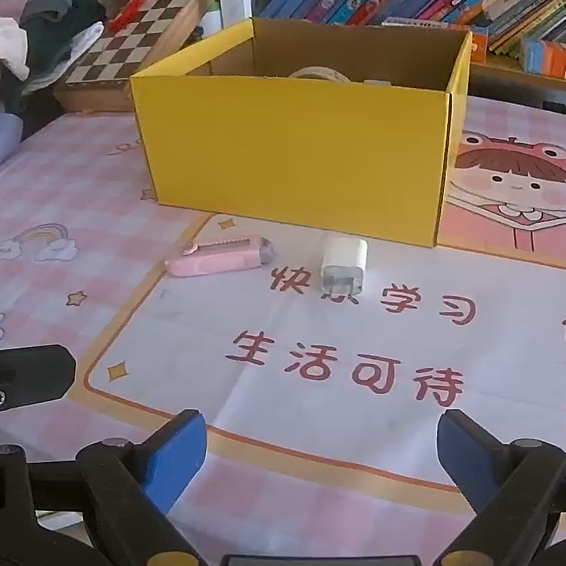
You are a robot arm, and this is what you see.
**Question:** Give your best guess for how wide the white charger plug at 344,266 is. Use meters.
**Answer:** 0.028 meters.

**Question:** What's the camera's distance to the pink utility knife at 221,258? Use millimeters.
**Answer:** 335 millimeters.

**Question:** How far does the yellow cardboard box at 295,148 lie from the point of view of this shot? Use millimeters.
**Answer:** 333 millimeters.

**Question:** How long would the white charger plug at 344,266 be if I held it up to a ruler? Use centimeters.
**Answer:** 4.0 centimeters.

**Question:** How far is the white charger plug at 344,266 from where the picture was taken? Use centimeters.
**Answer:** 30.6 centimeters.

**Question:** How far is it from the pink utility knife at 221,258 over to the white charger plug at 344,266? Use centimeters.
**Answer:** 8.7 centimeters.

